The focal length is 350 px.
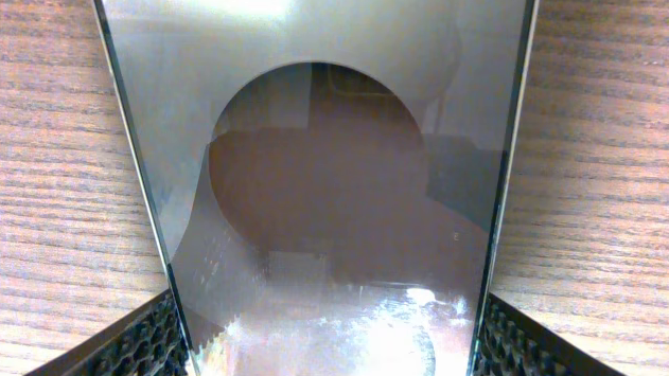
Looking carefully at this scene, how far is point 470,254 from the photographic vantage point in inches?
3.16

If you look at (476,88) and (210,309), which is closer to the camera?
(476,88)

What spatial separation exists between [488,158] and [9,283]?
0.129 m

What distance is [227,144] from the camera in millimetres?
72

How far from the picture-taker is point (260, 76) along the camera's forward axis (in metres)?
0.067

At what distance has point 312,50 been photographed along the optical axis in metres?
0.064

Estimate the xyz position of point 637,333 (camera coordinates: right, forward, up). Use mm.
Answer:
(87, 96, -42)

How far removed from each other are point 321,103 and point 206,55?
0.024 metres

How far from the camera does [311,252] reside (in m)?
0.082

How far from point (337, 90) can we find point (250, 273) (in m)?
0.049

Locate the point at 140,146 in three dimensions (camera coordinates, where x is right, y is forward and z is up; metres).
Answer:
(-0.041, 0.073, 0.009)

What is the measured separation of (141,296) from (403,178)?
79 mm

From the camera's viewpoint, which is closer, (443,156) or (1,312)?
(443,156)

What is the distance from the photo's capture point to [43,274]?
0.095 m

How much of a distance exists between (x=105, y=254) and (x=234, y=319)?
0.039 m

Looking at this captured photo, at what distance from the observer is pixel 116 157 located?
80mm

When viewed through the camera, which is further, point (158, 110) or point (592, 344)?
point (592, 344)

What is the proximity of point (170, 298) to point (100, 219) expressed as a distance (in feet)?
0.088

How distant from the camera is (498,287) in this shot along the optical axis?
3.61 inches

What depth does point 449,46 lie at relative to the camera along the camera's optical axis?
0.208 ft

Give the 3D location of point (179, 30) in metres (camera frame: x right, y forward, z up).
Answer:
(-0.029, 0.064, 0.029)
